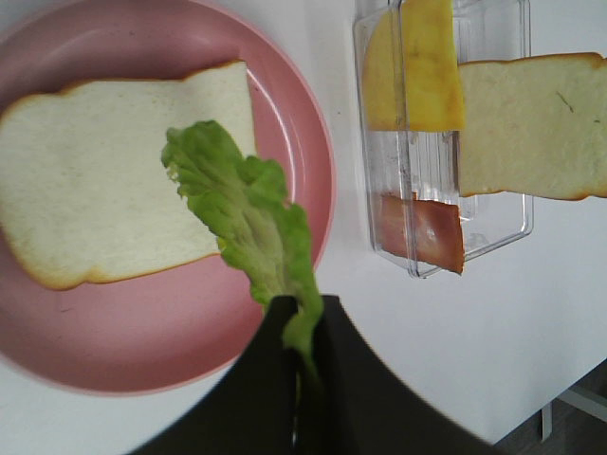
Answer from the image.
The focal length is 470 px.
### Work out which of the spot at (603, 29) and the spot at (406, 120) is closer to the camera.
the spot at (406, 120)

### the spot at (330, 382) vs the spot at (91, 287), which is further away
the spot at (91, 287)

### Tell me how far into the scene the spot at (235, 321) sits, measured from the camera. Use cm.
29cm

